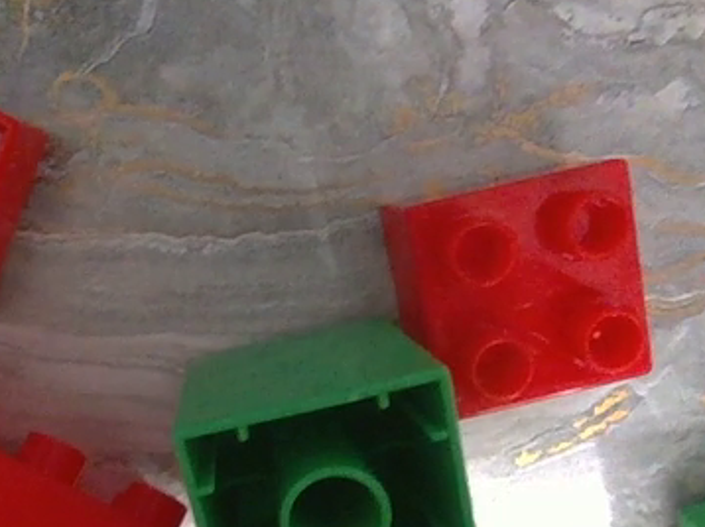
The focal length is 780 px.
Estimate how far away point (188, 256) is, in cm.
12.3
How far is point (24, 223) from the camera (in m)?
0.12
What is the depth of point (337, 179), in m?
0.12
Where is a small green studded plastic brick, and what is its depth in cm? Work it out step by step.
Location: (318, 441)
Opposite edges: (197, 520), (462, 458)
Size in pixels = sqrt((462 - 197)^2 + (520 - 458)^2) = 272 px
Real size ≈ 3.1 cm
Depth = focal length * real size / size in pixels = 780 * 3.1 / 272 = 8.9 cm
